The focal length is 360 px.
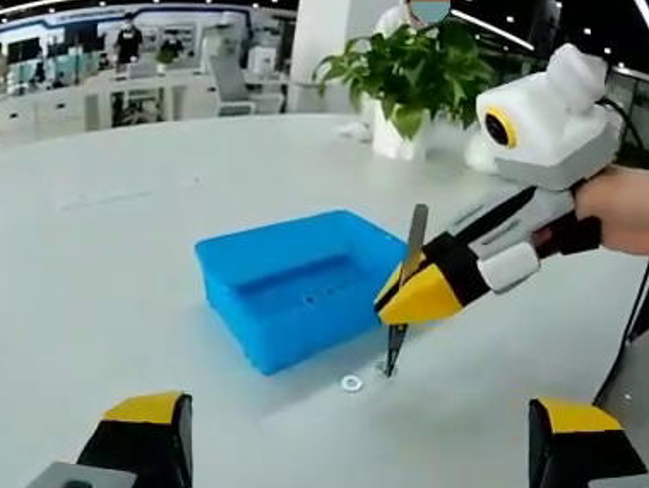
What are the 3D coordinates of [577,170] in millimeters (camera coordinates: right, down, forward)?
(140, -40, 162)

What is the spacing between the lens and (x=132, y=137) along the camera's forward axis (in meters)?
0.812

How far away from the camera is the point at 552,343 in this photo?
0.283 meters

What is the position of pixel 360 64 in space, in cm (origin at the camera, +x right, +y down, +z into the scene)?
(7.1, -38.8, 71.0)

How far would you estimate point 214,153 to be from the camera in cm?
71.8

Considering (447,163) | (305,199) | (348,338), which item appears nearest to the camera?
(348,338)

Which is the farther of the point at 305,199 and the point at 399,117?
the point at 399,117

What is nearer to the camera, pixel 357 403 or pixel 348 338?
pixel 357 403

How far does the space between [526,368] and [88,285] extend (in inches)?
16.18

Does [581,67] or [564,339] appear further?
[564,339]

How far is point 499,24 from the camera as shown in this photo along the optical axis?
3981 mm

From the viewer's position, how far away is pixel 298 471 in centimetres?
18.1

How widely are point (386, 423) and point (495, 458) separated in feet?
0.255

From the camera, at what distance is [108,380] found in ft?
0.708

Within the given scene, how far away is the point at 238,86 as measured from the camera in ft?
7.497

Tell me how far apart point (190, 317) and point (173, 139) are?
0.660 metres

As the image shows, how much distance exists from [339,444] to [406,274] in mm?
115

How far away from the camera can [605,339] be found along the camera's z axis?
282 mm

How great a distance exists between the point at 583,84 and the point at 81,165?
0.800m

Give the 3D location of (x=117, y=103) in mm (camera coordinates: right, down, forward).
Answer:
(-2371, -1513, 3353)

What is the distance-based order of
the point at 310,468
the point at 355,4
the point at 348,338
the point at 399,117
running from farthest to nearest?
1. the point at 355,4
2. the point at 399,117
3. the point at 348,338
4. the point at 310,468

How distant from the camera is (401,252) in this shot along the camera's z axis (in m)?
0.327

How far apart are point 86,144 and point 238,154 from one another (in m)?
0.434
